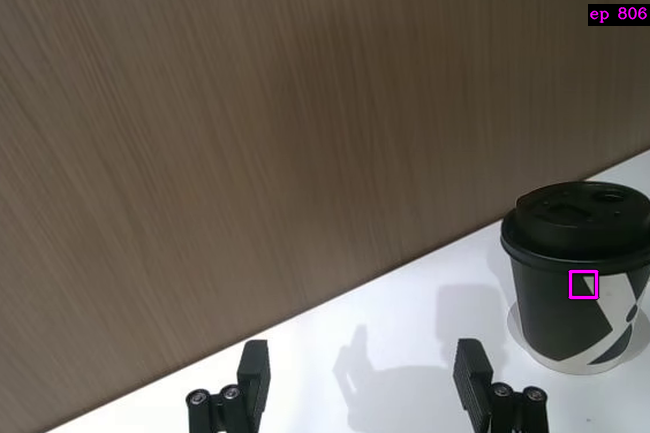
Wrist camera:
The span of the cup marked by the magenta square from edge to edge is 0.081 meters.
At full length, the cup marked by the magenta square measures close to 0.118 meters.
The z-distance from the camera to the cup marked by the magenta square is 0.238 meters.
